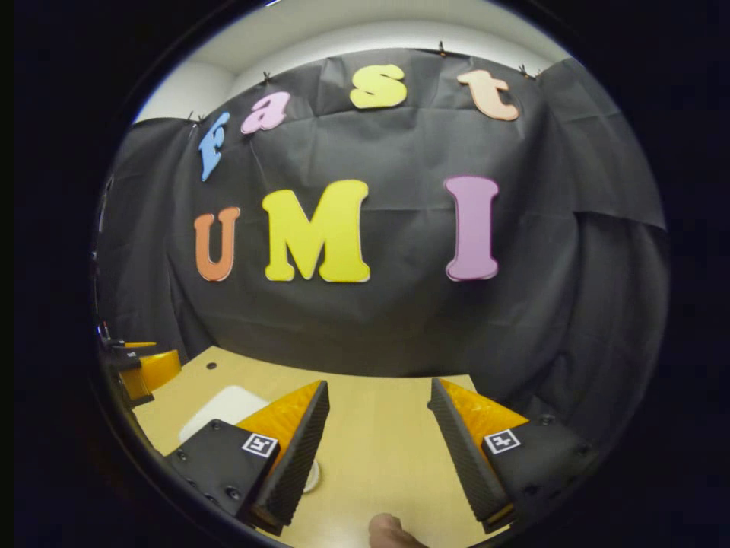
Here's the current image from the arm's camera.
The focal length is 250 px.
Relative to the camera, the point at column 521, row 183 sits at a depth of 60.8 centimeters.
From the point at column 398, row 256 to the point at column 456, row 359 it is 41.2 centimeters.
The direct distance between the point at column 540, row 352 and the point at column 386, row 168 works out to 84.8 centimeters.
